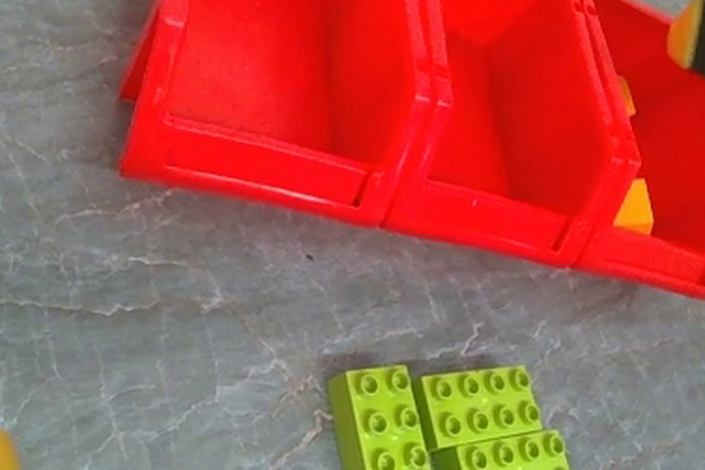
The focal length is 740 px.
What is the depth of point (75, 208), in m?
0.301
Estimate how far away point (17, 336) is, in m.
0.268
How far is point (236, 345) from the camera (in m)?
0.311
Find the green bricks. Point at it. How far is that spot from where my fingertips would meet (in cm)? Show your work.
Where the fingertips would meet: at (374, 463), depth ≈ 9.4 cm
Green bricks: at (459, 435), depth ≈ 32.1 cm
Ahead = object depth - fingertip depth = 32.1 - 9.4 = 22.7 cm
Right of the fingertips ≈ 4.0 cm
Down from the fingertips ≈ 7.2 cm
Straight-line distance = sqrt(ahead^2 + right^2 + down^2) = sqrt(22.7^2 + 4.0^2 + 7.2^2) = 24.1 cm
